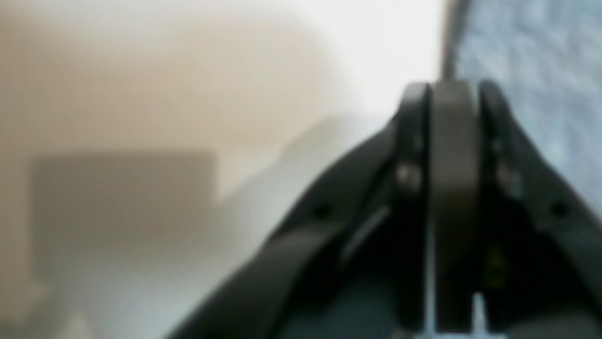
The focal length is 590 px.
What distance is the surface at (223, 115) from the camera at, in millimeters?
Depth: 161 millimeters.

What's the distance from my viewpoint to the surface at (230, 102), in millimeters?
It's about 160 millimeters away.

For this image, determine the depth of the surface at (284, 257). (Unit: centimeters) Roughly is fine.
Depth: 8 centimeters.

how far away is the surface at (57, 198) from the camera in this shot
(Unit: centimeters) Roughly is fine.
I'd say 17 centimeters.

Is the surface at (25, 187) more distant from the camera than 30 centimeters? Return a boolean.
false

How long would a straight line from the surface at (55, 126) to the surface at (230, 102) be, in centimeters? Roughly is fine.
That's roughly 4 centimeters.

